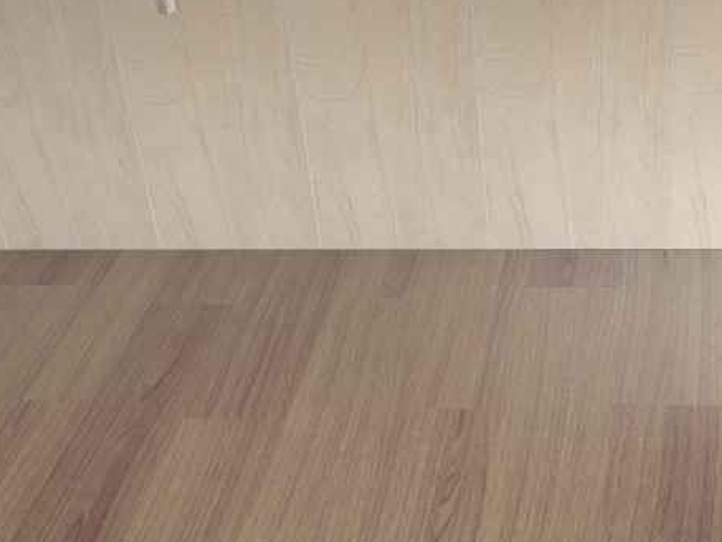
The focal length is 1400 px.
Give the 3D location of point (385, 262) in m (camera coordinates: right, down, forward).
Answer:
(0.04, -0.01, 2.47)

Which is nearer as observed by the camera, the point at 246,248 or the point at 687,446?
the point at 687,446

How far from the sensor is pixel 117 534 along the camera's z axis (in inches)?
74.9

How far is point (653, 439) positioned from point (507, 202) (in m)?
0.60

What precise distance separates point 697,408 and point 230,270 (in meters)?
0.90

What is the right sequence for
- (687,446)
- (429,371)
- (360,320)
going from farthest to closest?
(360,320), (429,371), (687,446)

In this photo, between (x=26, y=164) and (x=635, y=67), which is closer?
(x=635, y=67)

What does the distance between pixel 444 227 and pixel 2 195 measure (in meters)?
0.81

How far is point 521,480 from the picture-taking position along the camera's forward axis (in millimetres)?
1903

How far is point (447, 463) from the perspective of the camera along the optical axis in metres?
1.95

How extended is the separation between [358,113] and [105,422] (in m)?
0.67

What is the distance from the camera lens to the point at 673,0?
2178 millimetres

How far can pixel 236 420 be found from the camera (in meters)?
2.10

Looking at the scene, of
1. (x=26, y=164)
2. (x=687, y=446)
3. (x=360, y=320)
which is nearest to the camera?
(x=687, y=446)

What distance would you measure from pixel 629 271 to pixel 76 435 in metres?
0.94

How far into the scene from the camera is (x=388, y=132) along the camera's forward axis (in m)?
2.39

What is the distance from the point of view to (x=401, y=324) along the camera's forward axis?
7.49 ft

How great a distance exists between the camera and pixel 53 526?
6.35ft

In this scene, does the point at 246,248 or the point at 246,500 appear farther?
the point at 246,248

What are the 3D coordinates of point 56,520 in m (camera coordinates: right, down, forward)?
(-0.42, 0.35, 1.94)

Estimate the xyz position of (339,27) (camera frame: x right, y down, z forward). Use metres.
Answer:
(-0.03, -0.39, 2.31)

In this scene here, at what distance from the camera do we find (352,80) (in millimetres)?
2350

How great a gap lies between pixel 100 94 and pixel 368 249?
53 centimetres
